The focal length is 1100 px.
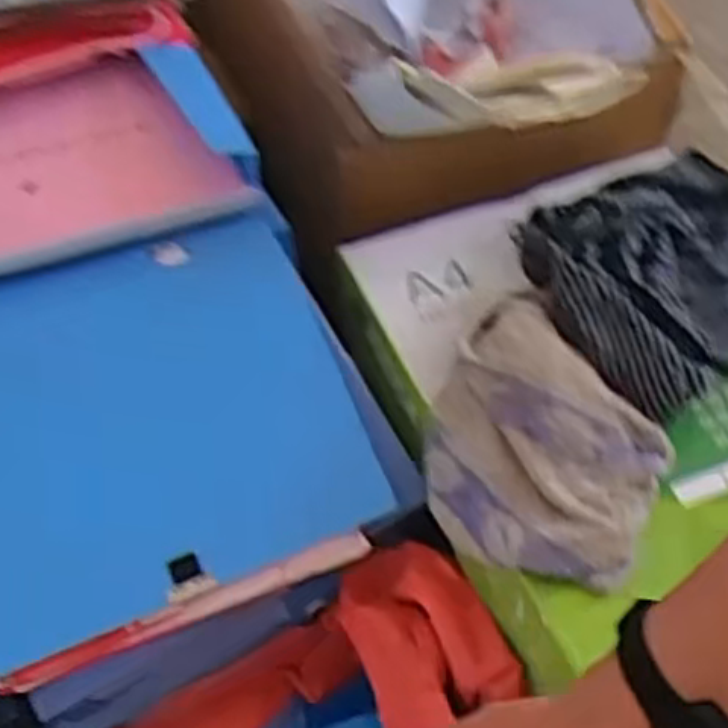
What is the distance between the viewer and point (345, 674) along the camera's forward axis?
866 mm

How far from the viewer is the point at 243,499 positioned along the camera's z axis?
93.5 centimetres

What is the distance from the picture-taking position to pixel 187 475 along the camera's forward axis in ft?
3.041

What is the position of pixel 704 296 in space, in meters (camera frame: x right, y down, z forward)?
(0.264, -0.052, 0.854)

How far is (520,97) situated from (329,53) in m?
0.389

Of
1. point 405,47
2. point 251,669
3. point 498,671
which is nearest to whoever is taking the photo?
point 498,671

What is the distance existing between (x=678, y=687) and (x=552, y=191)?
564mm

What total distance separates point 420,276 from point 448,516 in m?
0.220

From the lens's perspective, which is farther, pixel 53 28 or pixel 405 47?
pixel 405 47

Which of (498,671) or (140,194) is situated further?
(140,194)

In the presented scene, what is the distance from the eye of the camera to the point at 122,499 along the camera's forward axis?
3.032 feet

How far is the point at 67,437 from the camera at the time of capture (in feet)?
2.938

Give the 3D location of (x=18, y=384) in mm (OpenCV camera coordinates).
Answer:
(-275, 17, 876)

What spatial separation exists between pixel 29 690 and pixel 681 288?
570mm

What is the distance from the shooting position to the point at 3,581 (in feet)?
3.009

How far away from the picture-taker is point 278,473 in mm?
928

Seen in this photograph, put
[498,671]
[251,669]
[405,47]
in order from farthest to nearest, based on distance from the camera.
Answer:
[405,47], [251,669], [498,671]

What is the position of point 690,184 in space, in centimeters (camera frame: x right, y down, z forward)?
(26.8, -14.7, 90.7)

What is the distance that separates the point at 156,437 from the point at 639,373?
1.294ft

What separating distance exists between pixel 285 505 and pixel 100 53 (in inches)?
16.04

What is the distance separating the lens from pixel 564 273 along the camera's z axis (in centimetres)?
80.6

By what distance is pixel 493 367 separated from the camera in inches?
30.36
